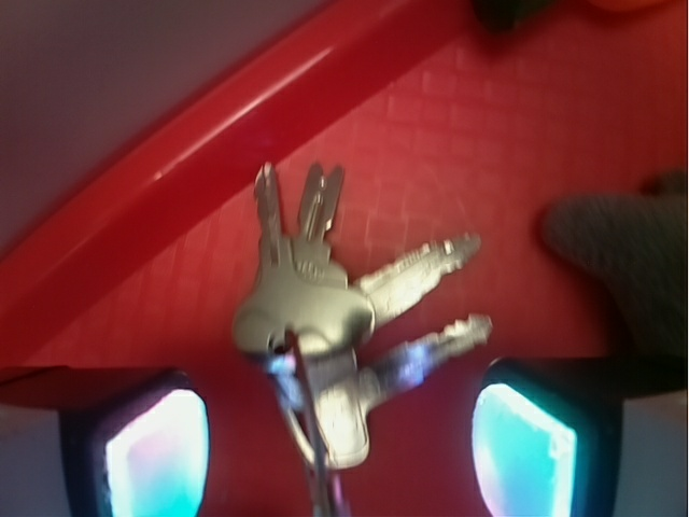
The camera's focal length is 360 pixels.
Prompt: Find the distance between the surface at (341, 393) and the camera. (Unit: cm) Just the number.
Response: 8.5

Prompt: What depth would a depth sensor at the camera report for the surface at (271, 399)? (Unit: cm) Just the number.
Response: 9.1

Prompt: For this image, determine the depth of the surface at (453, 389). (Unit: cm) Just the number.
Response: 8.8

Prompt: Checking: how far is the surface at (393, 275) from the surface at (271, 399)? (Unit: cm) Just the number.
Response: 4.4

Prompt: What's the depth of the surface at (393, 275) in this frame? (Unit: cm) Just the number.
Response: 8.8

